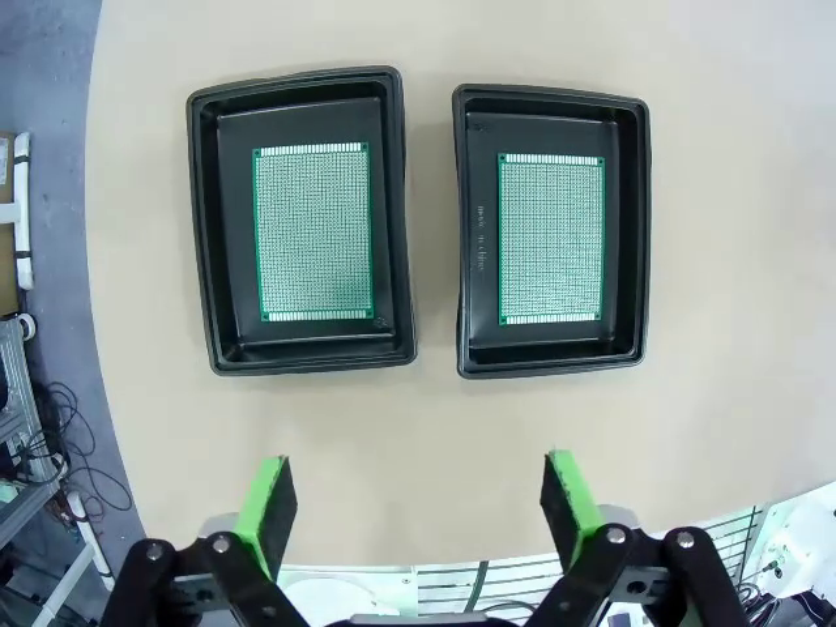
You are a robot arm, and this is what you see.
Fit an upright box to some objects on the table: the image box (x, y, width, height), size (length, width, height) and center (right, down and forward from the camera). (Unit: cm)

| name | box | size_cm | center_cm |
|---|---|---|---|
| black plastic tray | [187, 67, 228, 308] | [19.2, 13.9, 3.1] | [-7.6, -5.9, 29.6] |
| black plastic tray | [452, 85, 199, 294] | [19.0, 13.7, 3.2] | [9.2, -5.5, 30.7] |

